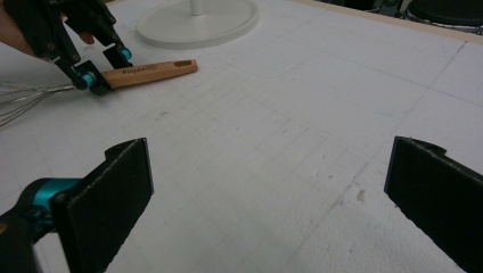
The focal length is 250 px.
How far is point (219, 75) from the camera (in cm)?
30.4
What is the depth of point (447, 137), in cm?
20.5
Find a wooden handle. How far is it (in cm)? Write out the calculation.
Position in the image: (130, 76)
Edges: (106, 80), (196, 64)
Size in the image = √((196 - 106)² + (80 - 64)²) = 91 px
True size ≈ 10.5 cm
Depth = focal length × true size / size in the image = 250 × 10.5 / 91 = 28.8 cm
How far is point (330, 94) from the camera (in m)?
0.26
